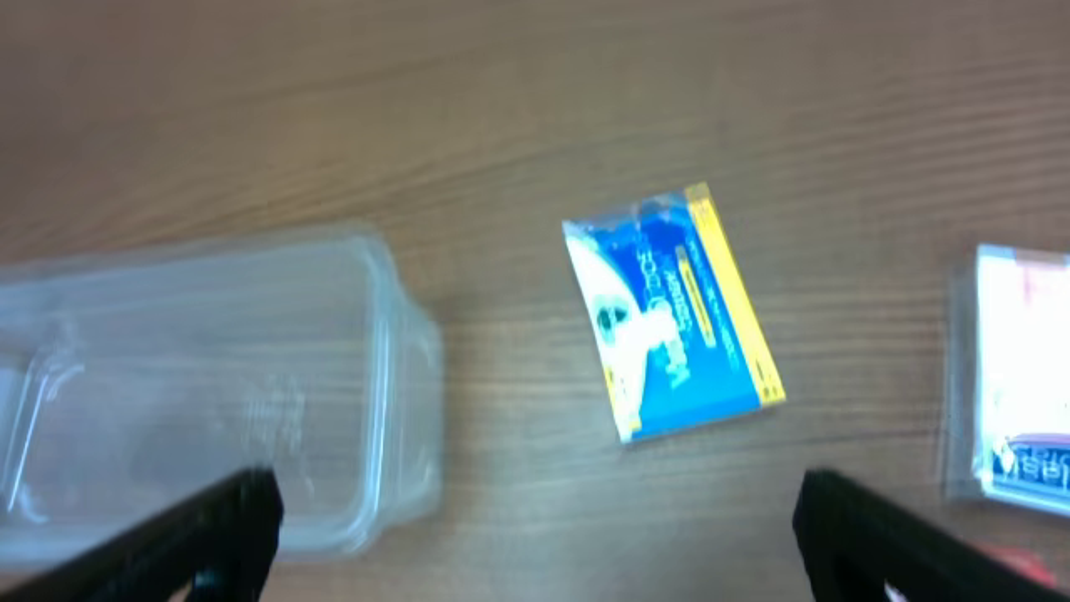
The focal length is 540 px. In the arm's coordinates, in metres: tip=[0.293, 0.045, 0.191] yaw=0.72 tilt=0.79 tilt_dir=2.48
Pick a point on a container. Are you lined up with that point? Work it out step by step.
Container: at (213, 357)
Going straight down, the gripper lands at: (603, 494)
Gap right in the picture ≈ -0.254 m
Gap up in the picture ≈ 0.082 m
Picture right, in the arm's axes = (cos(yaw), sin(yaw)) = (cos(0.72), sin(0.72)) = (0.752, 0.659)
Picture up, in the arm's axes = (-sin(yaw), cos(yaw)) = (-0.659, 0.752)
Move = gap right × picture right + gap up × picture up = -0.254 × (0.752, 0.659) + 0.082 × (-0.659, 0.752) = (-0.245, -0.106) m
Goal = tip + move = (0.293, 0.045) + (-0.245, -0.106) = (0.048, -0.061) m
Length of the move = √((-0.245)² + (-0.106)²) = 0.267 m
Lined up (within 0.02 m)? 0.267 ≥ 0.02, so no
